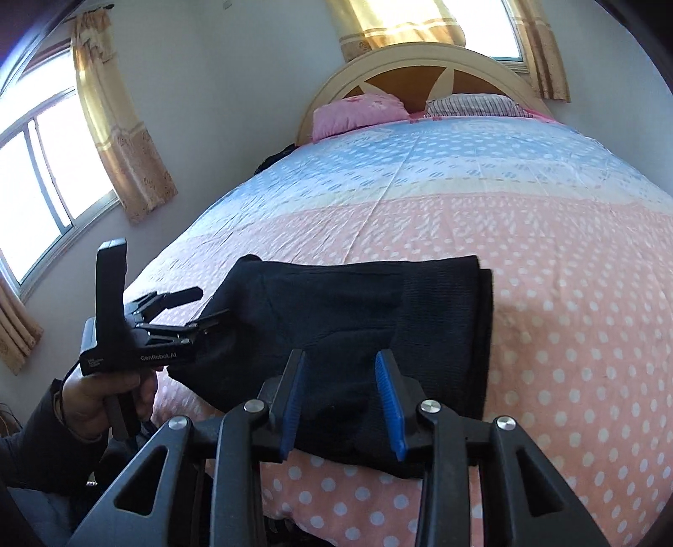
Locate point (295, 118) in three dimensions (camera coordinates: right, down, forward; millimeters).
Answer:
(-357, -1400, 1750)

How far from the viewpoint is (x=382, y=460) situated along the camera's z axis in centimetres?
12.0

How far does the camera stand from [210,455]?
61mm

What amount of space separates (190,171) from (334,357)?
1.92 metres

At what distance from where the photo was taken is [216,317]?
0.23 meters

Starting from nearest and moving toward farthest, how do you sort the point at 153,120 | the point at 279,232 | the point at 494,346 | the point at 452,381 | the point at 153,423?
the point at 452,381 → the point at 494,346 → the point at 153,423 → the point at 279,232 → the point at 153,120

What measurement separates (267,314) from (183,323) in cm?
19.3

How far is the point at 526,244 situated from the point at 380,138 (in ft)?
2.93

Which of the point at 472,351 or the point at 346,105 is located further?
the point at 346,105

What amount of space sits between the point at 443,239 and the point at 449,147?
1.607 feet

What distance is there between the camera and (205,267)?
1.527 ft

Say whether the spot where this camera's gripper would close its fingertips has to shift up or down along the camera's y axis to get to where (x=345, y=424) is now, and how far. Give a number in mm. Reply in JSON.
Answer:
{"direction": "down", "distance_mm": 46}

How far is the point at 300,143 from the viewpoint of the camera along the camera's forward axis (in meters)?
1.85

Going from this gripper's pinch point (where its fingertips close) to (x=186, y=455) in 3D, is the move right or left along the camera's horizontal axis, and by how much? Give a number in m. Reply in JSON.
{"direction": "left", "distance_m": 0.044}

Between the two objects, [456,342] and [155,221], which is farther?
[155,221]

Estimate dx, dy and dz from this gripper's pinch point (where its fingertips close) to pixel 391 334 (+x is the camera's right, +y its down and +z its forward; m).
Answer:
(0.032, -0.008, 0.033)

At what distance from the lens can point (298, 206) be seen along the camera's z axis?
0.53 m

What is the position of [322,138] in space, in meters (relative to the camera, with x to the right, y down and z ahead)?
(-0.101, -0.902, 1.353)

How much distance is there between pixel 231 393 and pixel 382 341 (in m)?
0.13

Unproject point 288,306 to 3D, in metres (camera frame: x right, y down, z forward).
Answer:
(-0.044, 0.015, 0.223)

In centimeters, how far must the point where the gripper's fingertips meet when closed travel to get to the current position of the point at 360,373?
3.7

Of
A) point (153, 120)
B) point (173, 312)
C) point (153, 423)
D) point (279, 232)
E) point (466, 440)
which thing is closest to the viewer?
point (466, 440)

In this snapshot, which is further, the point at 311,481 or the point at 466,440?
the point at 311,481

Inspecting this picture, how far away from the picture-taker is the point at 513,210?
0.928 ft

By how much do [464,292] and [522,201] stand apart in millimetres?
275

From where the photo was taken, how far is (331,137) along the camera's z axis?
1296mm

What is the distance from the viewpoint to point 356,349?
0.17 m
